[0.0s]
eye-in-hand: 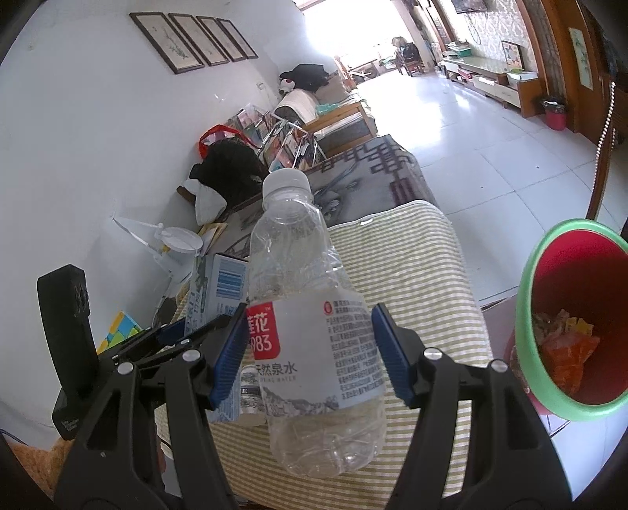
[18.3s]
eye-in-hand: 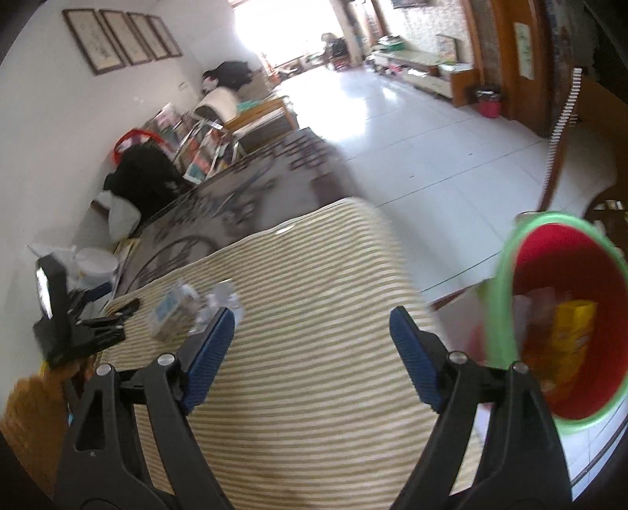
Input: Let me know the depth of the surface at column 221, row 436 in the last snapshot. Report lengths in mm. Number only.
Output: 220
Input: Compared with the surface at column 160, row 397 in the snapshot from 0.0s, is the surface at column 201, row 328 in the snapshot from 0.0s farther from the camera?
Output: yes
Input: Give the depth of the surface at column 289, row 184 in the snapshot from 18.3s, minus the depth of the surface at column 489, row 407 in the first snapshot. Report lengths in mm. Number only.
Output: 433
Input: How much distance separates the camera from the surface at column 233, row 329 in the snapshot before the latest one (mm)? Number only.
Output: 99
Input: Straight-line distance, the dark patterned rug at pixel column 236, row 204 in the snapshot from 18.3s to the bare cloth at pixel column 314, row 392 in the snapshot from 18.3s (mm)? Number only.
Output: 421
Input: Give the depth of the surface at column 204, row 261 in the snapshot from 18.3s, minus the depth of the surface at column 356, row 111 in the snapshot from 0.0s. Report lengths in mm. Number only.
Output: -1415
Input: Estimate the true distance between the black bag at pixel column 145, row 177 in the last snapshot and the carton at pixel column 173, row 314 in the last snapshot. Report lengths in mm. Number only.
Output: 740
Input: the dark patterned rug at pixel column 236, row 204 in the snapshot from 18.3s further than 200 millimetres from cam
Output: yes
